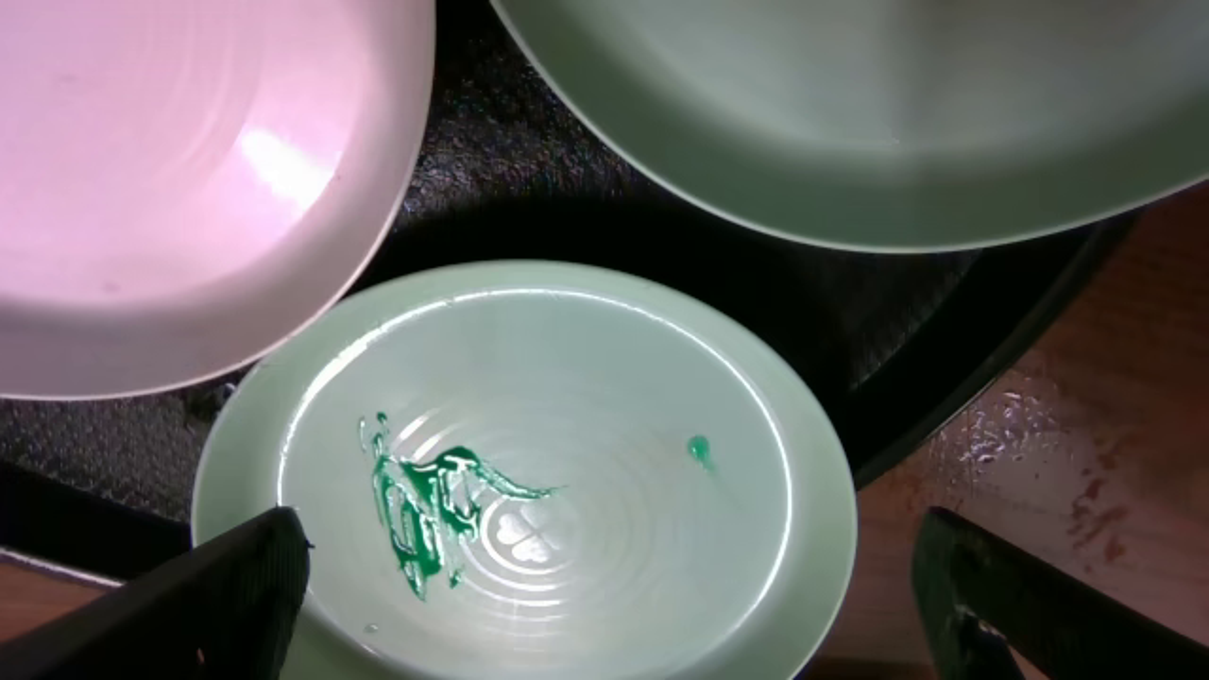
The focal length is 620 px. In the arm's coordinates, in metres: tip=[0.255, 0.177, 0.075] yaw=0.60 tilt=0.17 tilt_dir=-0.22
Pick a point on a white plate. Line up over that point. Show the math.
White plate: pixel (656, 573)
Spot straight below the gripper: (565, 316)
Gap right in the picture: about 0.027 m
Gap up in the picture: about -0.094 m
Picture right, in the arm's axes = (cos(yaw), sin(yaw)) = (cos(0.60), sin(0.60)) = (0.825, 0.565)
Picture up, in the arm's axes = (-sin(yaw), cos(yaw)) = (-0.565, 0.825)
Move = gap right * picture right + gap up * picture up = 0.027 * (0.825, 0.565) + (-0.094) * (-0.565, 0.825) = (0.075, -0.062) m
New position = tip + move = (0.255, 0.177) + (0.075, -0.062) = (0.330, 0.115) m
Length of the move = sqrt(0.075^2 + (-0.062)^2) = 0.097 m
Lined up to begin with (within 0.02 m)? 0.097 >= 0.02, so no
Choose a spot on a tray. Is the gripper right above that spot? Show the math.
Tray: pixel (900, 329)
Spot straight below the gripper: (565, 316)
Gap right in the picture: about 0.100 m
Gap up in the picture: about -0.015 m
Picture right, in the arm's axes = (cos(yaw), sin(yaw)) = (cos(0.60), sin(0.60)) = (0.825, 0.565)
Picture up, in the arm's axes = (-sin(yaw), cos(yaw)) = (-0.565, 0.825)
Move = gap right * picture right + gap up * picture up = 0.100 * (0.825, 0.565) + (-0.015) * (-0.565, 0.825) = (0.091, 0.044) m
New position = tip + move = (0.255, 0.177) + (0.091, 0.044) = (0.346, 0.221) m
Length of the move = sqrt(0.091^2 + 0.044^2) = 0.101 m
Lined up (within 0.02 m)? 0.101 >= 0.02, so no
